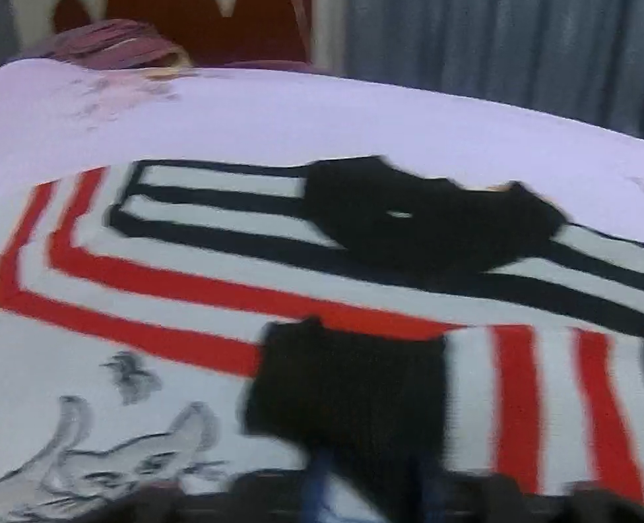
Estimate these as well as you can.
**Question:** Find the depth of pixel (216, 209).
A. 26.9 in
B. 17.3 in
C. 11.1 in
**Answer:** C

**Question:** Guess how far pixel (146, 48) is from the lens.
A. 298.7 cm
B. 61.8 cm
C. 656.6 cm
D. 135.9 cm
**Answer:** D

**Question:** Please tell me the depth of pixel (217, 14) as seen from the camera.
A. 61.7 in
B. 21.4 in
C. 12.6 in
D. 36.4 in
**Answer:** A

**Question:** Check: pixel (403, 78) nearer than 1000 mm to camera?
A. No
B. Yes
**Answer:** A

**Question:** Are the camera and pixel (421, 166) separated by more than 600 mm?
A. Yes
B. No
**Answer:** B

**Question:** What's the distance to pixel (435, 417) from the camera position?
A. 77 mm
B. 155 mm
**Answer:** B

